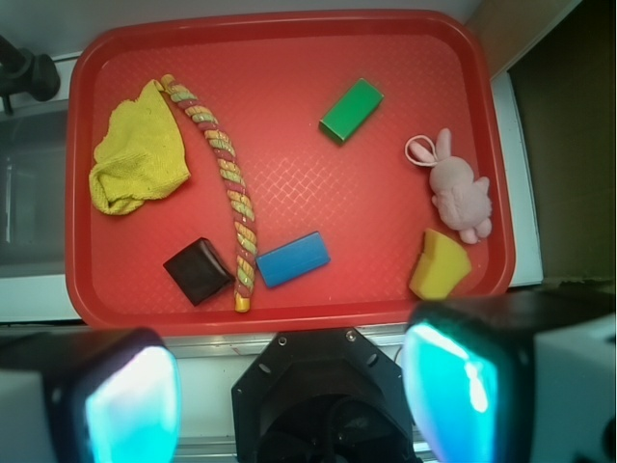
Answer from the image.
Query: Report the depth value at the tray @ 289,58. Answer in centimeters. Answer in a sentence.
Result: From the lens, the tray @ 289,58 is about 30.0 cm away.
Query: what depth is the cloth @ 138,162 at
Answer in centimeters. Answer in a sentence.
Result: The cloth @ 138,162 appears at a camera distance of 26.8 cm.
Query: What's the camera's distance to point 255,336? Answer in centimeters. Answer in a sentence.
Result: From the viewpoint of this photo, point 255,336 is 28.1 cm away.
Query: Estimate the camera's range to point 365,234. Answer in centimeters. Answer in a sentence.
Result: The estimated depth of point 365,234 from the camera is 28.9 cm.
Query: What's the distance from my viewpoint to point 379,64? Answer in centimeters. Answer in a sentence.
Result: Point 379,64 is at a depth of 30.1 cm.
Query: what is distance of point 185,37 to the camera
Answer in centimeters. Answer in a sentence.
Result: The distance from the camera to point 185,37 comes out to 29.5 cm.
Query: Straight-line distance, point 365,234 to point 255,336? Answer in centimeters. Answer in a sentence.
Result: Between point 365,234 and point 255,336, the distance is 13.4 cm.
